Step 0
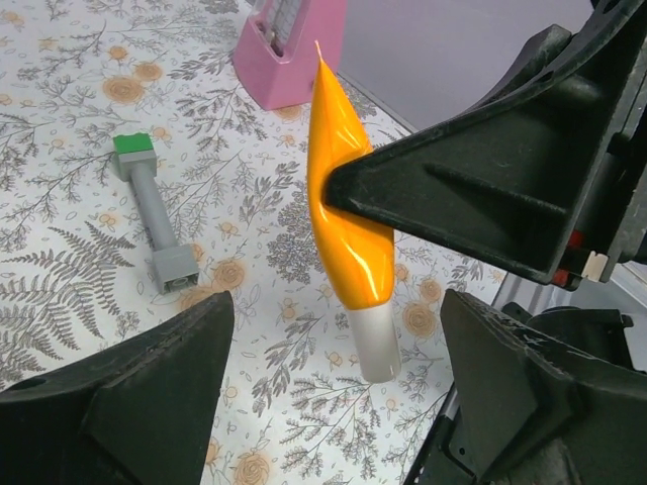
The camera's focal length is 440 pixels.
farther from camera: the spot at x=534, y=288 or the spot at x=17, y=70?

I'd go with the spot at x=534, y=288.

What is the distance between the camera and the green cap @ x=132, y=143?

The depth is 41.6 centimeters.

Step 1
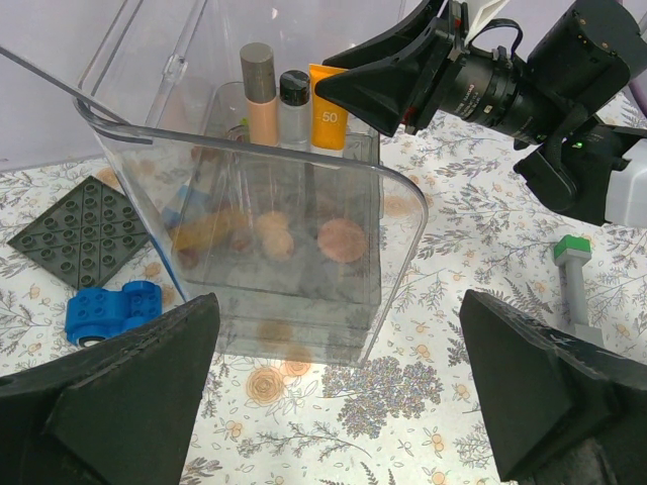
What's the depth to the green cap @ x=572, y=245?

Close to 53.8 centimeters.

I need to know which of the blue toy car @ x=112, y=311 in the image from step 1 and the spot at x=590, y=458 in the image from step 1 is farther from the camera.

I think the blue toy car @ x=112, y=311 in the image from step 1.

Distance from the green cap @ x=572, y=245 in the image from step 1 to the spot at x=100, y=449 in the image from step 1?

Roughly 58.3 centimeters in a straight line.

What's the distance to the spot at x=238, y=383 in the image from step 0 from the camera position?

Roughly 37.5 centimeters.

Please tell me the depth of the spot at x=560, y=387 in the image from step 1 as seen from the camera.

Somewhere near 7.9 centimeters.

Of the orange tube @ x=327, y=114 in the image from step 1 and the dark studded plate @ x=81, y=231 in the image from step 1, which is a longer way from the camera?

I'd go with the dark studded plate.

